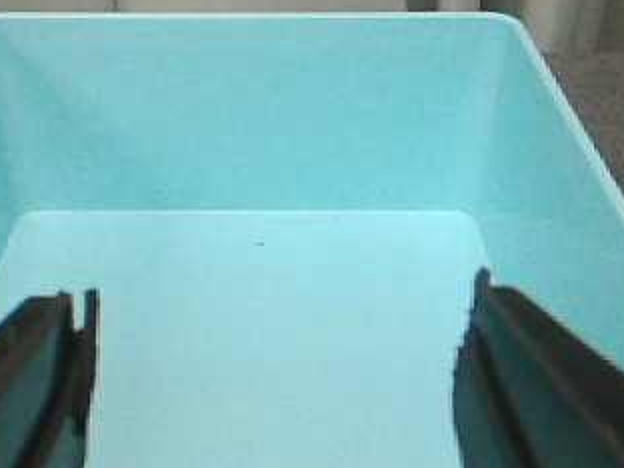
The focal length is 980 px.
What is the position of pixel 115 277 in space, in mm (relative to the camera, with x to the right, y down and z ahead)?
(-87, 19, 433)

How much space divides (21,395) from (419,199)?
1.276 ft

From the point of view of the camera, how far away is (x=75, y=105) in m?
0.44

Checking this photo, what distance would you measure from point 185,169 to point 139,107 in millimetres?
38

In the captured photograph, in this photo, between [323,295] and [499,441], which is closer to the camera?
[499,441]

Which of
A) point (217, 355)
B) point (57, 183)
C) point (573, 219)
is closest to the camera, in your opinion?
point (573, 219)

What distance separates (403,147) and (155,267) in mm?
127

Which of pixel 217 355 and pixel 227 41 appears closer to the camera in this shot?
pixel 217 355

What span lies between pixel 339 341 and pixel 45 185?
0.17 meters

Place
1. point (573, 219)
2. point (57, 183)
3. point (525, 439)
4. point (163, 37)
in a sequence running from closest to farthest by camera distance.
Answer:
point (525, 439)
point (573, 219)
point (163, 37)
point (57, 183)

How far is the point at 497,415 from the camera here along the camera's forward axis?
0.11m

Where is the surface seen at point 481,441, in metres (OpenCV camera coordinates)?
(0.018, 0.022, 0.112)

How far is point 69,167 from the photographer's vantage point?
0.46 m

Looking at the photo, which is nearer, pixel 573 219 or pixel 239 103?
pixel 573 219

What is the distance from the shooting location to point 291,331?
1.337ft

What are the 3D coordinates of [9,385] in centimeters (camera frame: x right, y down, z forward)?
(-2.8, 1.4, 9.3)

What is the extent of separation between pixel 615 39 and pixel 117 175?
15.38 inches

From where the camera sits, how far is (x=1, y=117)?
43.8 centimetres

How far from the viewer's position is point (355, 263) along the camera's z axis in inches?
17.54

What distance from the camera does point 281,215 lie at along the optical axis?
0.47 meters

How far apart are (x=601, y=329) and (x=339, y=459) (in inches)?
4.03

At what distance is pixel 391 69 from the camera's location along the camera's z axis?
43.6 cm

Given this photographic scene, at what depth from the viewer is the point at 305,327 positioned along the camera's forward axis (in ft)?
1.34
